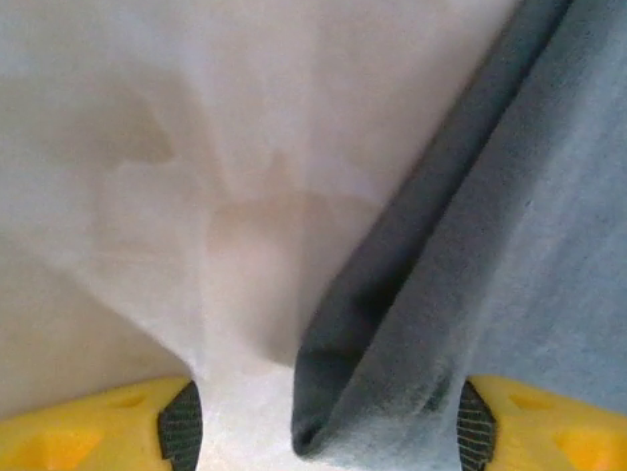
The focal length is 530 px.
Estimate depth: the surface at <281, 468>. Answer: around 115 millimetres
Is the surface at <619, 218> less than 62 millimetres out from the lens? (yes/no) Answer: no
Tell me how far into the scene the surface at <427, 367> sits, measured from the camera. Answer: around 106 millimetres
